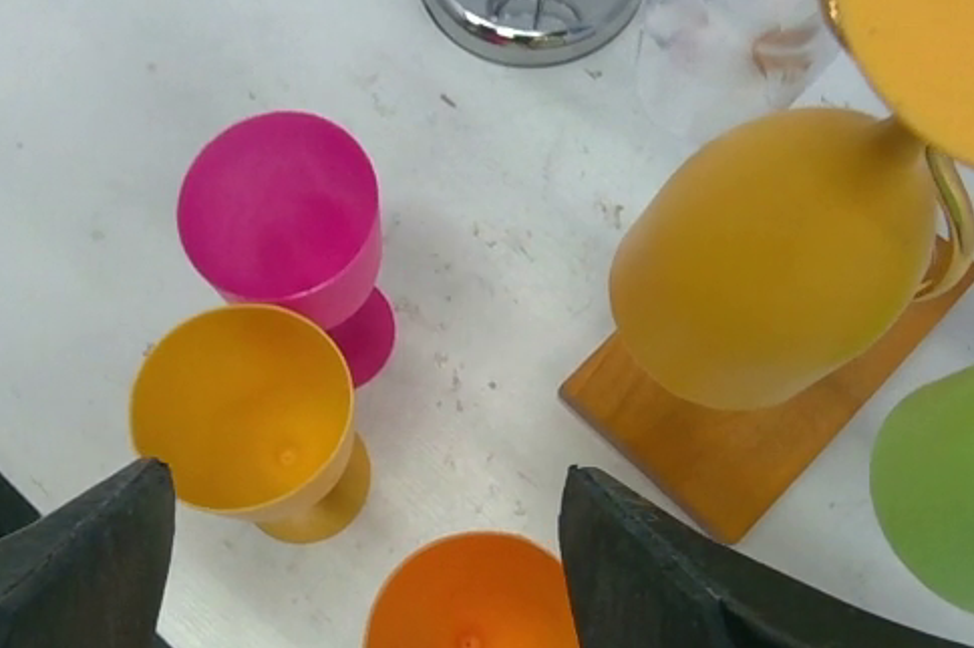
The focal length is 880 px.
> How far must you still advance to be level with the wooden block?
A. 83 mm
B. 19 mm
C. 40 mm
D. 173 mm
D
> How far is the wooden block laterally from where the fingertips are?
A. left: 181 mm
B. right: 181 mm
B
